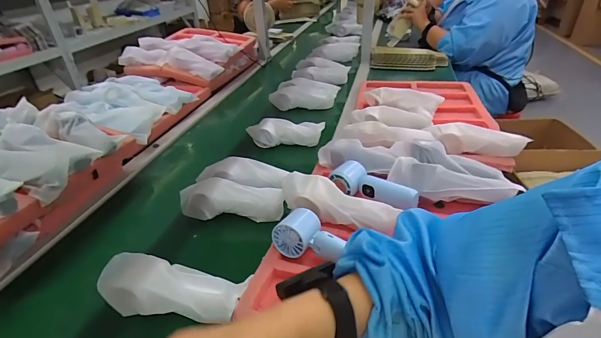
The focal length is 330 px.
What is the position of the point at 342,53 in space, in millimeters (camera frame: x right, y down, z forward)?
(171, -468, 1351)

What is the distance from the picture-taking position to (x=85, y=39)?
232.8 centimetres

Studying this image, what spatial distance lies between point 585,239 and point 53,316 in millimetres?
717

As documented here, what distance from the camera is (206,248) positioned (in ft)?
2.007

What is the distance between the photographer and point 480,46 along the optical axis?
1.254m

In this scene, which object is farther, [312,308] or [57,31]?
[57,31]

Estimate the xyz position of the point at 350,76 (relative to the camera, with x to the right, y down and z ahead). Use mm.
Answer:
(182, -332, 1202)

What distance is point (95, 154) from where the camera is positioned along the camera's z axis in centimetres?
61.0

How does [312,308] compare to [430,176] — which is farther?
[430,176]

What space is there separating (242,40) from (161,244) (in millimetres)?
943

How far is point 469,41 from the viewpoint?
1251 millimetres

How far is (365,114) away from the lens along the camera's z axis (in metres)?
0.794

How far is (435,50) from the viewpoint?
4.259 ft

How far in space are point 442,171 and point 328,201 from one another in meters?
0.193

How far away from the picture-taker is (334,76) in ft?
3.684

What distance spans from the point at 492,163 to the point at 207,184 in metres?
0.564

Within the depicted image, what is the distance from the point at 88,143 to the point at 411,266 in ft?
1.966

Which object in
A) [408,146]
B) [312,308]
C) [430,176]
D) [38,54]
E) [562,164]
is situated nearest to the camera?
[312,308]

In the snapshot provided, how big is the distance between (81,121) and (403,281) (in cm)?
66.0

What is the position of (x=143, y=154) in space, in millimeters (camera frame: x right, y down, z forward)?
(-375, -36, 798)

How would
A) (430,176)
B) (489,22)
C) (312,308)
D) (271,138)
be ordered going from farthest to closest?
(489,22) → (271,138) → (430,176) → (312,308)

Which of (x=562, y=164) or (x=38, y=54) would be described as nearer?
(x=562, y=164)

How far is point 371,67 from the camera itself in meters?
1.222
